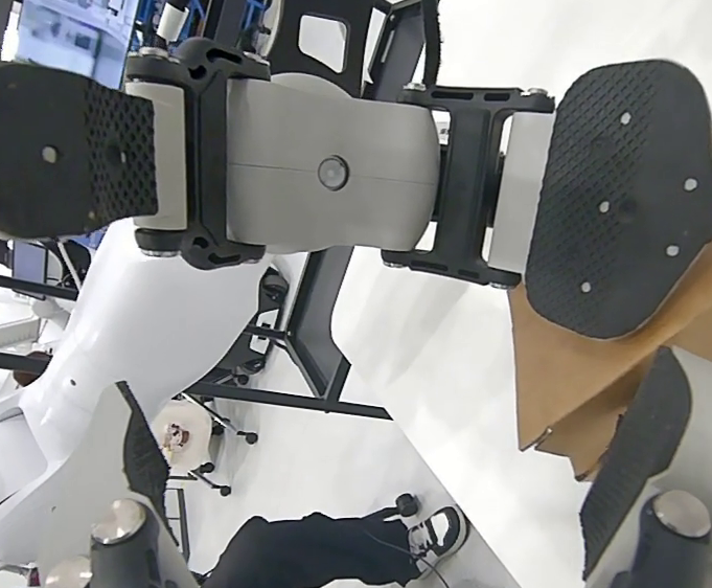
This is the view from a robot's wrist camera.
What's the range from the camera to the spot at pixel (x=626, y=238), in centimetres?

Depth: 10.6 cm.

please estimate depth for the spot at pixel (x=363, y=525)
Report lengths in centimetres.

It's 95.9 cm away.

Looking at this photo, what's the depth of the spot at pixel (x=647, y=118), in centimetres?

About 9.9 cm from the camera.

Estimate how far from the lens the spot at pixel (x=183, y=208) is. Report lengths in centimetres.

About 11.3 cm.

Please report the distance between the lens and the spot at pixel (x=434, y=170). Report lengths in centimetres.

Around 14.0 cm.

